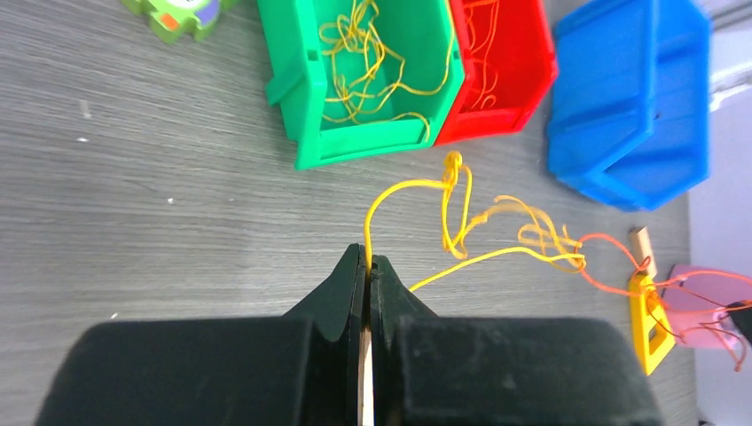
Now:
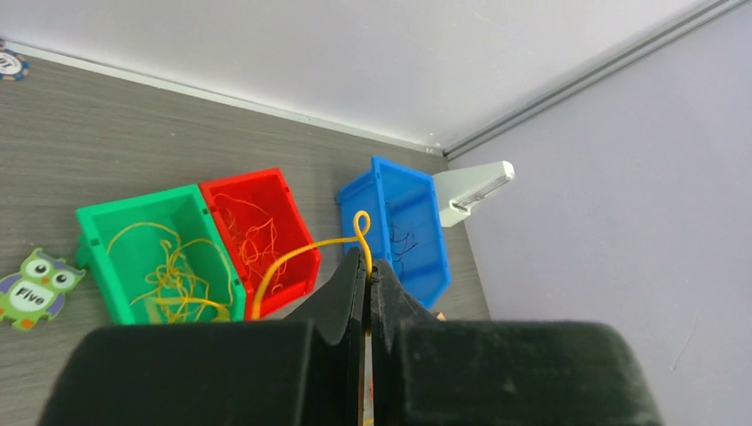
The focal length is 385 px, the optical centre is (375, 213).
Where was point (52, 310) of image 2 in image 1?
[203, 16]
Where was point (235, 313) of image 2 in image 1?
[439, 107]
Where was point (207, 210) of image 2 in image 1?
out of view
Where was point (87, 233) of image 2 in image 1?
out of view
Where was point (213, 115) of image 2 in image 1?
out of view
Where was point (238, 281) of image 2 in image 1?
[458, 55]
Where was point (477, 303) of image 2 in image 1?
[680, 236]
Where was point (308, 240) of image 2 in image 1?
[547, 41]
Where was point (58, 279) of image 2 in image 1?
out of view
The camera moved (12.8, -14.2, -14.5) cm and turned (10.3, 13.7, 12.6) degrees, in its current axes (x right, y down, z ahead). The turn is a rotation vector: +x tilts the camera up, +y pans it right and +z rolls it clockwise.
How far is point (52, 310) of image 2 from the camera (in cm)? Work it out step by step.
Match in image 1: (203, 16)
Lens distortion: small
Corrected for the turn = (203, 16) rotated by (-10.3, -13.7, -12.6) degrees = (57, 128)
Shift in y = 128 − 310 = -182 px
Pixels from centre = 128 − 213 = -85 px
Depth = (focal length × move down − pixels from centre × move ahead) ÷ shift = (385 × (-14.2) − (-85) × (-14.5)) ÷ (-182) = (-5467 − 1232.5) ÷ (-182) = -6699.5 ÷ (-182) = 36.8 cm
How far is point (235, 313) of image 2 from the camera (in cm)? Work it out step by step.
Match in image 1: (439, 107)
Lens distortion: small
Corrected for the turn = (439, 107) rotated by (-10.3, -13.7, -12.6) degrees = (330, 178)
Shift in y = 178 − 313 = -135 px
Pixels from centre = 178 − 213 = -35 px
Depth = (focal length × move down − pixels from centre × move ahead) ÷ shift = (385 × (-14.2) − (-35) × (-14.5)) ÷ (-135) = (-5467 − 507.5) ÷ (-135) = -5974.5 ÷ (-135) = 44.3 cm
